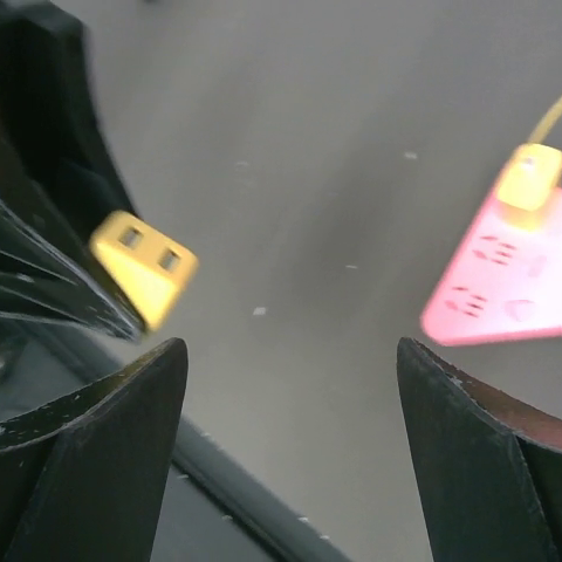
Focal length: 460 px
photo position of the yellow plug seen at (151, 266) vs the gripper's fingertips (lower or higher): Higher
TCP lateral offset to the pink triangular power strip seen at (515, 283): Right: 14.9 cm
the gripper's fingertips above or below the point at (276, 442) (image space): Above
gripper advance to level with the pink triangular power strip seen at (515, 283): 12.0 cm
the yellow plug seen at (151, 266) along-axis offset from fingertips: 4.5 cm
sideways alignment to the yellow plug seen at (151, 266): Left: 5.7 cm
